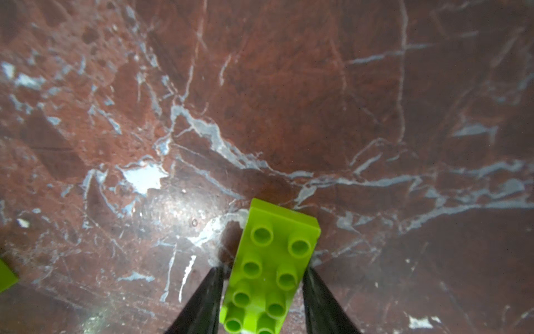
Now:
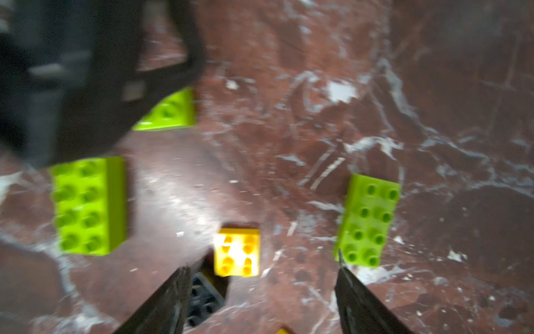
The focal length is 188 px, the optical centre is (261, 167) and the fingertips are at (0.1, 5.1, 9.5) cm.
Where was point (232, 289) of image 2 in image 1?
out of view
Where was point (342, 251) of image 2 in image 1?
out of view
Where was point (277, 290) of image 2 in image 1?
out of view
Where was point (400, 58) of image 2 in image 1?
[198, 92]
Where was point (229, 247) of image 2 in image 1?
out of view
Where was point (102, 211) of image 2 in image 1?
out of view
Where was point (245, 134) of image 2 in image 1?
[70, 269]
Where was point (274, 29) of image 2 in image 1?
[19, 139]
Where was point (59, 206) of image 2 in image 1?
out of view
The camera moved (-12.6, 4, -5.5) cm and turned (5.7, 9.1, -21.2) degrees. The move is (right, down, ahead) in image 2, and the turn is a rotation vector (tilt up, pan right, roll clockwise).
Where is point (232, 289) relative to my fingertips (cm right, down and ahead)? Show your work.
In image 1: out of view, so can't triangulate
Depth ≈ 15.7 cm
Right of the camera ≈ -2.5 cm
Down from the camera ≈ 9.6 cm
Offset = (right, down, depth) − fingertips = (-2.5, 9.6, 15.7) − (0.1, 5.1, 9.5) = (-2.6, 4.5, 6.2) cm
Between the fingers? no
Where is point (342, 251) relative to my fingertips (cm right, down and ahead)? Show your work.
In image 1: out of view, so can't triangulate
Depth ≈ 14.3 cm
Right of the camera ≈ 6.2 cm
Down from the camera ≈ 6.0 cm
Offset = (right, down, depth) − fingertips = (6.2, 6.0, 14.3) − (0.1, 5.1, 9.5) = (6.1, 0.9, 4.8) cm
Between the fingers? no
